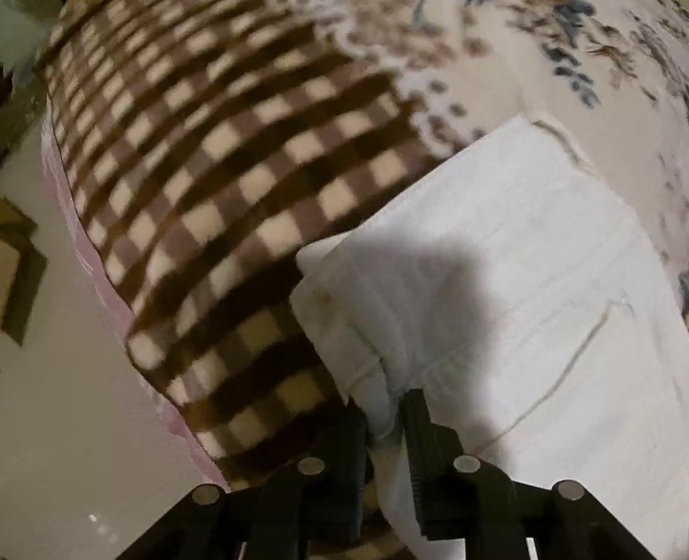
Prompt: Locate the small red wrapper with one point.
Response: I'd need a view that shows the small red wrapper, and this one doesn't.

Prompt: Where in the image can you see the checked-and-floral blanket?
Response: (221, 167)

